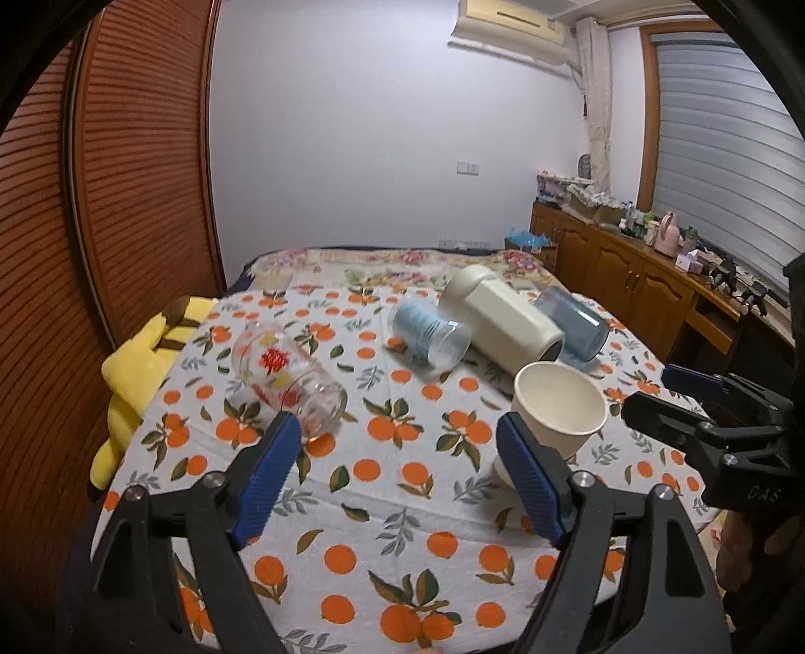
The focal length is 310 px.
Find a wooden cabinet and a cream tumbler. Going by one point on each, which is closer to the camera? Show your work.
Wooden cabinet: pixel (629, 282), depth ≈ 128.8 cm
Cream tumbler: pixel (508, 315), depth ≈ 30.0 cm
Compare the depths: 30.0 < 128.8
Closer: cream tumbler
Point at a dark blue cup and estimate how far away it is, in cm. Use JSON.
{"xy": [574, 322], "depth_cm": 34.0}
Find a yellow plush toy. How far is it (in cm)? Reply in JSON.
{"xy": [136, 373], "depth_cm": 36.4}
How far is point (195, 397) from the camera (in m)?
0.258
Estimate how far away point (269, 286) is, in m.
1.044
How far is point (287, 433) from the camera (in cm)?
10.0
